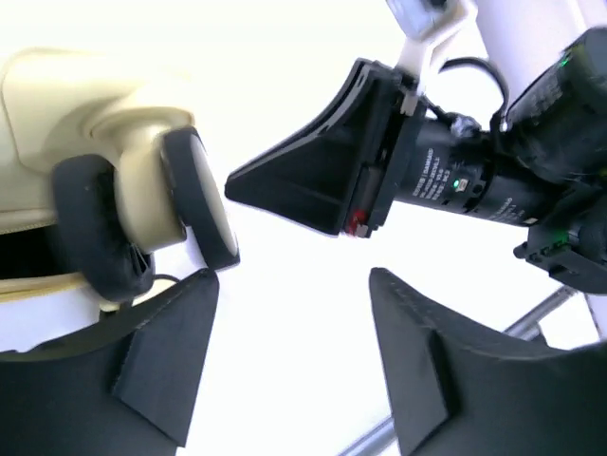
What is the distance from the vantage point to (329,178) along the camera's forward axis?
0.725 ft

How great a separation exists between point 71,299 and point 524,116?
32.5 cm

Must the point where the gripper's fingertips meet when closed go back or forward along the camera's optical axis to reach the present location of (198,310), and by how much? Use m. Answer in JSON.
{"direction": "back", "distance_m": 0.024}

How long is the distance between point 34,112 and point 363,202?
0.530ft

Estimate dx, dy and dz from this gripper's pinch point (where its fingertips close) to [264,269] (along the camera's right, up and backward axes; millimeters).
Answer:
(-36, -20, -224)

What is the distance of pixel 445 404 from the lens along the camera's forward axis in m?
0.070

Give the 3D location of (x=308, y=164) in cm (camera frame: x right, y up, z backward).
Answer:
(0.2, 4.0, -21.9)

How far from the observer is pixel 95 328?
0.087m

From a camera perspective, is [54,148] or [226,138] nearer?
[54,148]

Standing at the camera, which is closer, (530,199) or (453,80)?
(530,199)

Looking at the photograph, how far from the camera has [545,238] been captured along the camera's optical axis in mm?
233

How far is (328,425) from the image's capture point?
0.375 metres

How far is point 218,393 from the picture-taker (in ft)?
1.063

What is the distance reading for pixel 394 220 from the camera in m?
0.487

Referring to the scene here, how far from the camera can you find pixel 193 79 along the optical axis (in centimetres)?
37.5

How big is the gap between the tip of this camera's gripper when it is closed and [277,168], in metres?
0.093

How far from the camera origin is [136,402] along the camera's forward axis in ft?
0.265

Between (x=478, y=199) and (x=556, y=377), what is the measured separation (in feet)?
0.677

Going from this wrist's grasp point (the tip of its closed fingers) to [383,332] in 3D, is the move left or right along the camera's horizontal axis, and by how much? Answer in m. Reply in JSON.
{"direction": "right", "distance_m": 0.032}

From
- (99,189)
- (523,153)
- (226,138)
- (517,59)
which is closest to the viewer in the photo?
(99,189)

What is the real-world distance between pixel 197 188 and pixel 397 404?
0.323ft

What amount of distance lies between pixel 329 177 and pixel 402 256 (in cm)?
29.2

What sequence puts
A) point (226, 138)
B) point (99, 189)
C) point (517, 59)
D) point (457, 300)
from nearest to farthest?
point (99, 189) < point (226, 138) < point (457, 300) < point (517, 59)

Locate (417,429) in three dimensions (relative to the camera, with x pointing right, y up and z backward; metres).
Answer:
(0.027, -0.047, -0.089)

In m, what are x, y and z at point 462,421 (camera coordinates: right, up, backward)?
(0.027, -0.033, -0.065)

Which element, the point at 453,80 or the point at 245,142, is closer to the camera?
the point at 245,142

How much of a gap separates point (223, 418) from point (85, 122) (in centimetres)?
27.4
